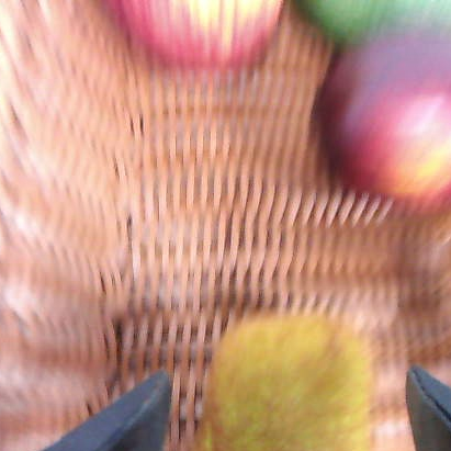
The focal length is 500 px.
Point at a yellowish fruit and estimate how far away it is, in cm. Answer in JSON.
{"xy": [284, 421], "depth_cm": 13.9}
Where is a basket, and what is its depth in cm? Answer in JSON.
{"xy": [64, 275], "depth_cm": 16.2}
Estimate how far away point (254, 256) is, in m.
0.20
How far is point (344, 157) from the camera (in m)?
0.18
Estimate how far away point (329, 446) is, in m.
0.14
